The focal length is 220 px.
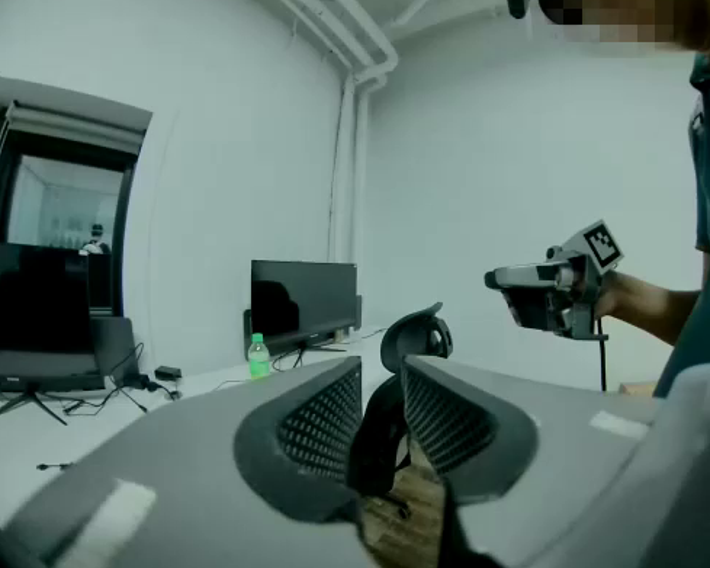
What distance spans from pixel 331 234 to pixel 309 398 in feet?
4.526

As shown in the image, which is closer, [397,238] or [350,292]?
[350,292]

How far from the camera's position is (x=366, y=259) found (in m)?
1.603

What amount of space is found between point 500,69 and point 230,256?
6.789ft

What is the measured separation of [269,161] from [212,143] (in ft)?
1.010

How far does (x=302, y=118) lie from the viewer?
1142 millimetres

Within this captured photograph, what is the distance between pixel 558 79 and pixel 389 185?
143.3cm

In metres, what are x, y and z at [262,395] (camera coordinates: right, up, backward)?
(-0.038, -0.046, -0.084)

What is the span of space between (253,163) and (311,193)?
1.295ft

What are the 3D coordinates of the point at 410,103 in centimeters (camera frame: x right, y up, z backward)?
(38.4, 136.6, -129.6)

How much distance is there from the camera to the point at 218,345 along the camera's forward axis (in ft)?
3.067

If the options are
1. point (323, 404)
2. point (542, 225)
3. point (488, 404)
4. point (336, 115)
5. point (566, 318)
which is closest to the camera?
point (488, 404)

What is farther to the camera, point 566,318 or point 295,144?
point 295,144

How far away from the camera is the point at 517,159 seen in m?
0.947

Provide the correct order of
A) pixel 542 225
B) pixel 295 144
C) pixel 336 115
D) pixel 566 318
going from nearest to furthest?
1. pixel 566 318
2. pixel 542 225
3. pixel 295 144
4. pixel 336 115

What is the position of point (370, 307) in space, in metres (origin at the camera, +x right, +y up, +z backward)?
(0.115, -0.173, -1.622)

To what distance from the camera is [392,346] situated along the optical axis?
608 mm

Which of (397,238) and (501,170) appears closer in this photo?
(501,170)

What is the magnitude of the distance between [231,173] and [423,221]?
3.704 ft

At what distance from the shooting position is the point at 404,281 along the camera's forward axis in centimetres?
145.9

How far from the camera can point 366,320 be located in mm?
1653

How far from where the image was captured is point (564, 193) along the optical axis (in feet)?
2.705

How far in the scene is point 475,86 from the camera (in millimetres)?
1005
